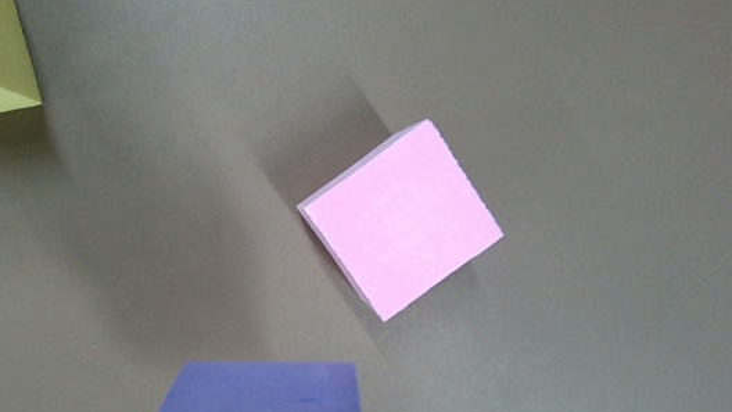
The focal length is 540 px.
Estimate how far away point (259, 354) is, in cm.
29.0
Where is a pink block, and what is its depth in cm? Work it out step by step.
Location: (404, 219)
Endpoints: (339, 264), (463, 175)
Apparent size = sqrt((463 - 339)**2 + (264 - 175)**2) = 153 px
True size ~ 6.3 cm
Depth = focal length * true size / apparent size = 540 * 6.3 / 153 = 22.2 cm
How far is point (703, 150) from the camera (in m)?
0.282
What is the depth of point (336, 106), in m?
0.273
